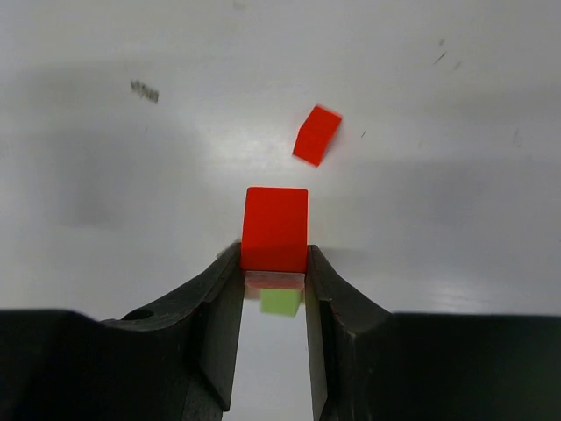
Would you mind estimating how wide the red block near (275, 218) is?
2.4 cm.
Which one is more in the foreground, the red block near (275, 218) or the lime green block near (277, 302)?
The red block.
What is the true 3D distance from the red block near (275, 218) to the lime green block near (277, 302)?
11.9 cm.
